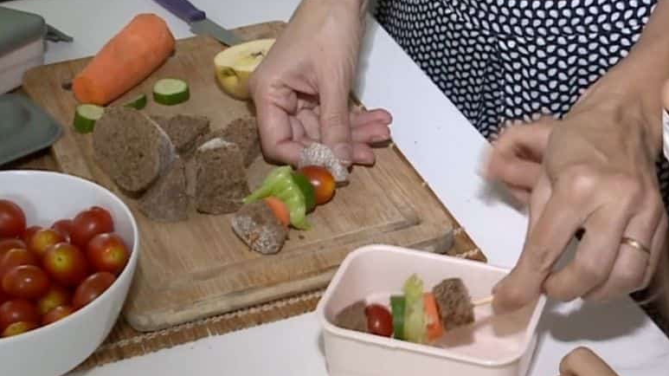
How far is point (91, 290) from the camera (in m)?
0.898
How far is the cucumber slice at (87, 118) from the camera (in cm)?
117.8
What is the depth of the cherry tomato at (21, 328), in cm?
87.5
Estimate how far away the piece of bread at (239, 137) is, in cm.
116.7
